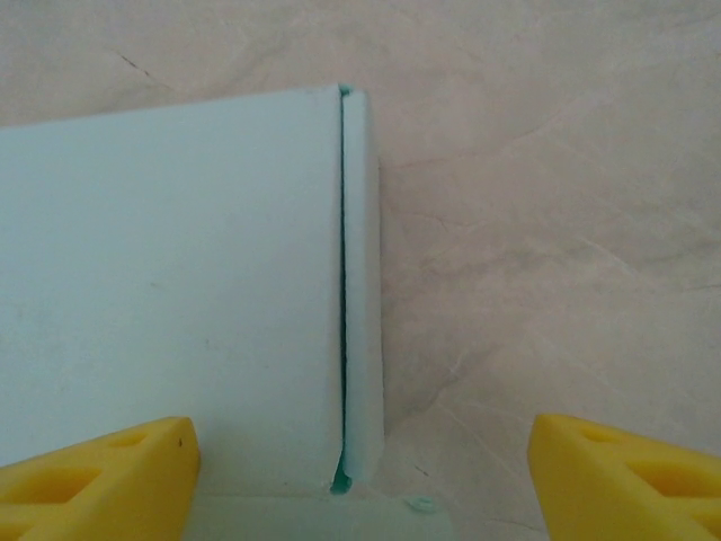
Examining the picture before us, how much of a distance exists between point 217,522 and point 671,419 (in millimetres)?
129

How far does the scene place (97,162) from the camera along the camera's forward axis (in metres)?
0.12

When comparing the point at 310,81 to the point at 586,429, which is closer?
the point at 586,429

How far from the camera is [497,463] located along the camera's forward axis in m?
0.14

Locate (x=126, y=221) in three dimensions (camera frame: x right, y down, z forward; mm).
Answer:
(-61, -14, 117)

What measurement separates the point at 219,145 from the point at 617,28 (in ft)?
0.47

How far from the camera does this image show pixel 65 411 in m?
0.11

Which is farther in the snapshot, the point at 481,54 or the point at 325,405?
the point at 481,54

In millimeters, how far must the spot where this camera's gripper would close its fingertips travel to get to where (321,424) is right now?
11

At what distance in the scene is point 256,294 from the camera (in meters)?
0.11

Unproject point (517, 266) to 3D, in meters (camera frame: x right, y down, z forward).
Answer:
(0.053, -0.002, 0.145)

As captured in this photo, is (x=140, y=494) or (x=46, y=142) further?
(x=46, y=142)

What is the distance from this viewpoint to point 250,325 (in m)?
0.11

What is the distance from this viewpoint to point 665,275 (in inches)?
5.39

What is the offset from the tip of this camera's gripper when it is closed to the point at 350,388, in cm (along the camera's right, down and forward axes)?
(-0.3, -0.7, 1.4)

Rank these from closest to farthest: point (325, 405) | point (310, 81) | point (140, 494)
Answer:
1. point (140, 494)
2. point (325, 405)
3. point (310, 81)

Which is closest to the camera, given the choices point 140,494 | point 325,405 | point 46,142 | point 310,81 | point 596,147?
point 140,494

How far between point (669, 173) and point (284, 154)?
0.404 ft

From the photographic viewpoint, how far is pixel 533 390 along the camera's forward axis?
0.453 ft

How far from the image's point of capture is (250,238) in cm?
11.1

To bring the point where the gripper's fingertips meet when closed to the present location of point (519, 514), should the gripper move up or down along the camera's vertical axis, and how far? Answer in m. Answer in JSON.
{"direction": "down", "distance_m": 0.038}

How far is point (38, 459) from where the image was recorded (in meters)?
0.07

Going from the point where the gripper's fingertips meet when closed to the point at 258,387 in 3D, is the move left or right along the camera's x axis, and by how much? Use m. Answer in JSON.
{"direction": "left", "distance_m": 0.024}

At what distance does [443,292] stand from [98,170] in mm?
110

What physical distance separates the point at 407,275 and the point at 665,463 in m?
0.09

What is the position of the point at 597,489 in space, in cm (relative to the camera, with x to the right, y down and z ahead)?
(3.8, 3.4, 6.8)

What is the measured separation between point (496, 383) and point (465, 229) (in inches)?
2.03
